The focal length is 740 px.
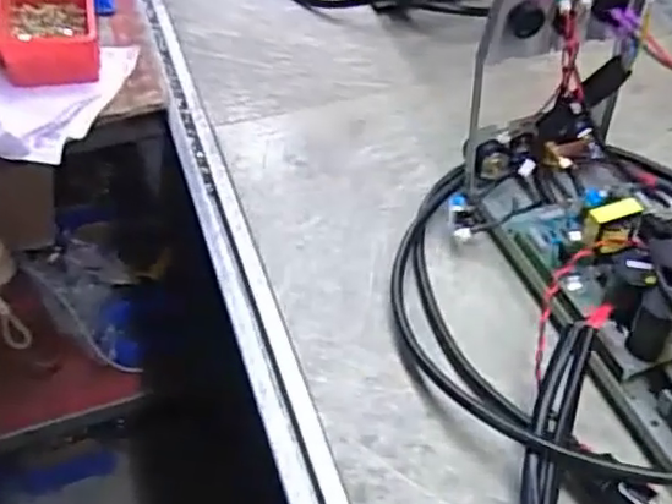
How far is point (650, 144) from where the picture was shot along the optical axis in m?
0.779

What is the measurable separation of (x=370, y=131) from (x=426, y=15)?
0.735 ft

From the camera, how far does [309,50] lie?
918 millimetres

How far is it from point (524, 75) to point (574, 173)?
213 millimetres

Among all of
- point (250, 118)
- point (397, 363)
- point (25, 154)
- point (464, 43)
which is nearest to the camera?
point (397, 363)

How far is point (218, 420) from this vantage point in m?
1.089

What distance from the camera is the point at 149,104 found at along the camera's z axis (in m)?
0.812

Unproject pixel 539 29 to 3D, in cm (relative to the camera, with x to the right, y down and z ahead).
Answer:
(17.2, -18.3, 61.7)

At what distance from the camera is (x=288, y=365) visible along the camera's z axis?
0.602 metres

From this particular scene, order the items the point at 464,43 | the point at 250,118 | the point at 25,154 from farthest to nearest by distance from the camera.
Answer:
the point at 464,43 > the point at 250,118 > the point at 25,154

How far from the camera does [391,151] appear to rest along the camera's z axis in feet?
2.567

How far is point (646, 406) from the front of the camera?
535 millimetres

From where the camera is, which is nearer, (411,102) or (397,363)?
(397,363)

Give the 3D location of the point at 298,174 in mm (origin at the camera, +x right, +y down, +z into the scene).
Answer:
(-34, -75, 757)

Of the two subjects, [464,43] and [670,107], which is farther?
[464,43]

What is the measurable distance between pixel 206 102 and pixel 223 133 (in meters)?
0.058

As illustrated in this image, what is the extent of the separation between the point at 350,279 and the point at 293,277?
0.053 meters

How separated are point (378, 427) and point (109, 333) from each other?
683mm

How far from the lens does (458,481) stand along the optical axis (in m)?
0.517

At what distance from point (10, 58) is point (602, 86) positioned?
0.586 m

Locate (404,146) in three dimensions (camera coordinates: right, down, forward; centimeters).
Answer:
(7.6, -11.0, 79.0)

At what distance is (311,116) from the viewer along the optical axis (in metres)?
0.826

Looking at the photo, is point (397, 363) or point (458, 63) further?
point (458, 63)
